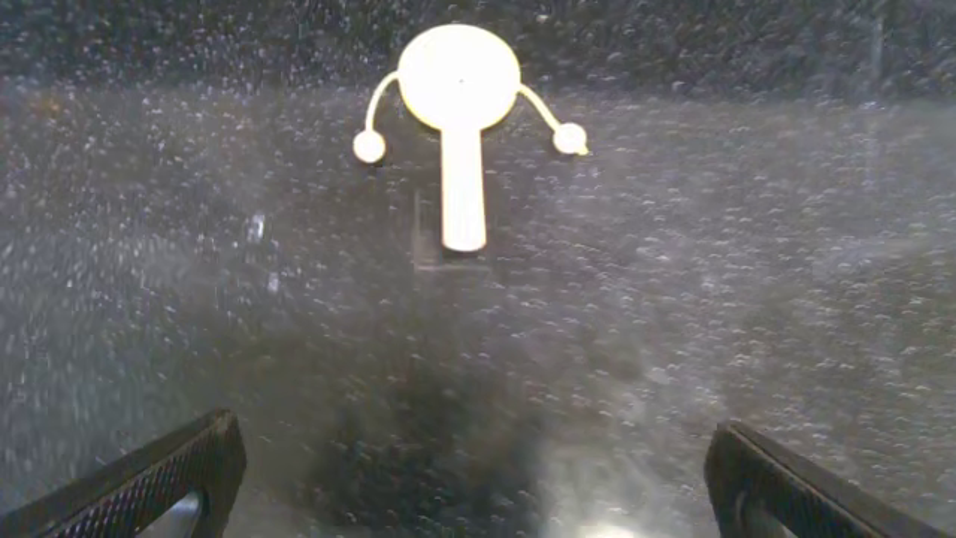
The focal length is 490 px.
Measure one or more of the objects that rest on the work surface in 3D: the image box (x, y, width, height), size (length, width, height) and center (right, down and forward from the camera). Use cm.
1. white rattle drum: [354, 24, 235, 229], [7.9, 7.7, 1.6], [-0.7, -5.6, 20.1] cm

